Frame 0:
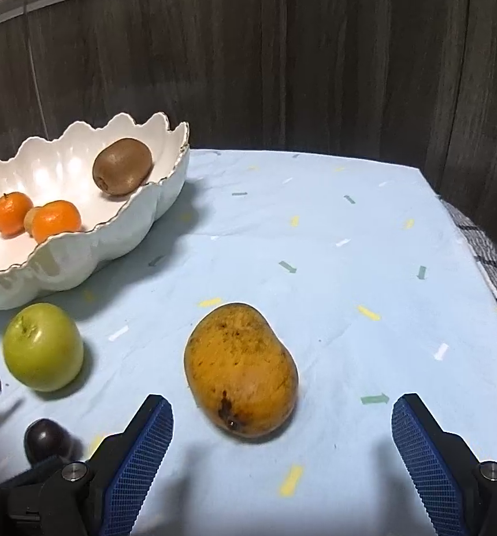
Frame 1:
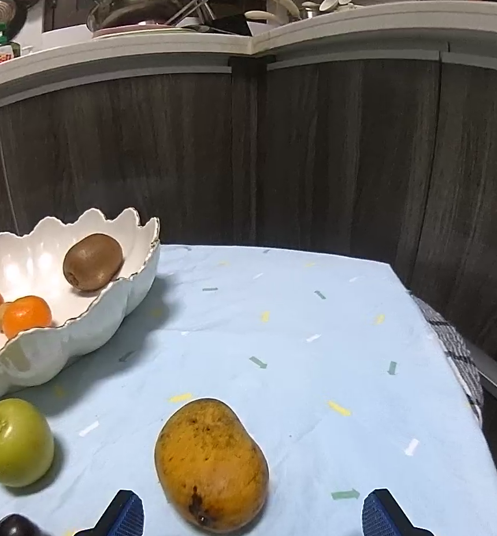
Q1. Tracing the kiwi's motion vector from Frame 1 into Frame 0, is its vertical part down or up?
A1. up

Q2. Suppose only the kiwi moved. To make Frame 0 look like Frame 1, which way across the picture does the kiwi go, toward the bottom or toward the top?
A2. toward the bottom

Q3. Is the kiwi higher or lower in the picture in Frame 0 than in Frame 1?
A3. higher

